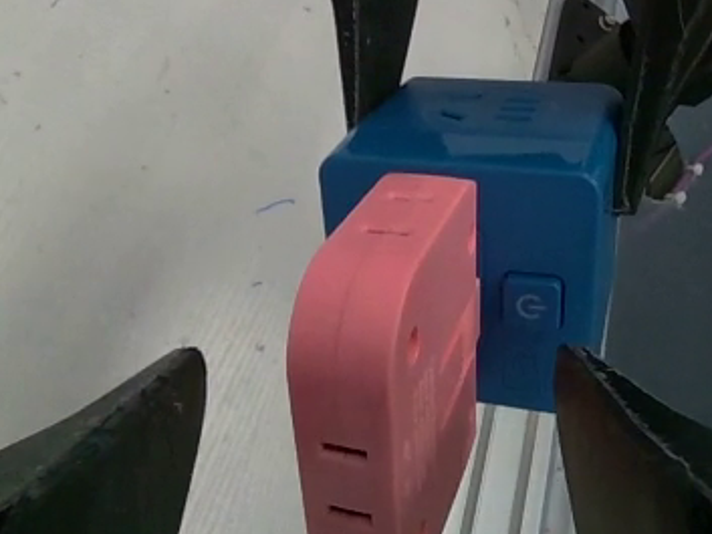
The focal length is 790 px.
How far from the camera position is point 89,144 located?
37.1cm

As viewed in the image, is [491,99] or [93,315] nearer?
[491,99]

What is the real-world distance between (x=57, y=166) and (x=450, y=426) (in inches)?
10.62

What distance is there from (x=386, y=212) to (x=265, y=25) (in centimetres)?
33.8

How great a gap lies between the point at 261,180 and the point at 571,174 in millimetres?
280

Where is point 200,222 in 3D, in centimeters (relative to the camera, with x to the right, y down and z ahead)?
(-7.4, -2.2, 38.4)

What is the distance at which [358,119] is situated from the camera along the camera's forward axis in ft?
0.626

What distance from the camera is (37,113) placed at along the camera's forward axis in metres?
0.364

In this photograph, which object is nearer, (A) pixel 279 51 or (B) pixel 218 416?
(B) pixel 218 416

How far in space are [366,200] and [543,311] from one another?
0.045m

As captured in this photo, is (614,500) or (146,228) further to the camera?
(146,228)

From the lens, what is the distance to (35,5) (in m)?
0.381

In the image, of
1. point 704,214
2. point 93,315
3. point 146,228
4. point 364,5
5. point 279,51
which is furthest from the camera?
point 704,214

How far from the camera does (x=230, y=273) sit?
38.3 cm

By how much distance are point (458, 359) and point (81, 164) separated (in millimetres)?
268

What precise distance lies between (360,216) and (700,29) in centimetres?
8.3

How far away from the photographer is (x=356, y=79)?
0.613 ft

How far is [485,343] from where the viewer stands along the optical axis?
169 millimetres

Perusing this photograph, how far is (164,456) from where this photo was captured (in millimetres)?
125

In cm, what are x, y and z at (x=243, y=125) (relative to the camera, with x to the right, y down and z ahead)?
(-5.9, -7.4, 41.5)

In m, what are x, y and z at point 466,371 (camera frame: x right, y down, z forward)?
(0.022, 0.021, 0.155)

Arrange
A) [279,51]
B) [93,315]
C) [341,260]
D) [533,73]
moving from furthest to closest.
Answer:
[533,73] > [279,51] > [93,315] > [341,260]

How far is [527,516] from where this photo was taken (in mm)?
414
